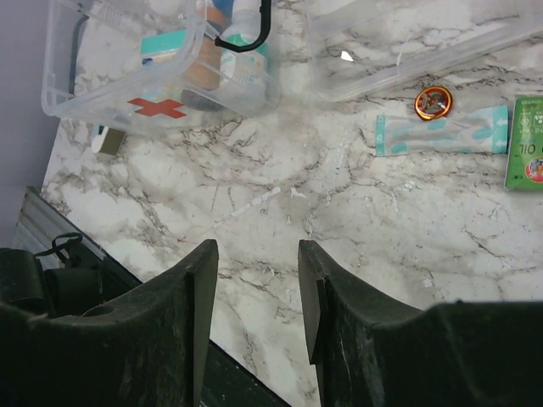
How far am I from the teal-topped packet seen at (479, 131), measured at the fingertips in cm? A rough figure will do. About 18 cm
Moving forward 8 cm along where it's aimed, does the hand stay short of the small green box seen at (524, 167)? Write 1 for yes and 0 for no. 0
What is the projected distance from the fingertips to the red cross seen at (166, 108) along the approach direction in cm? A rough figure will do. About 20 cm
hmm, the small green box seen at (524, 167)... left of my hand or right? Right
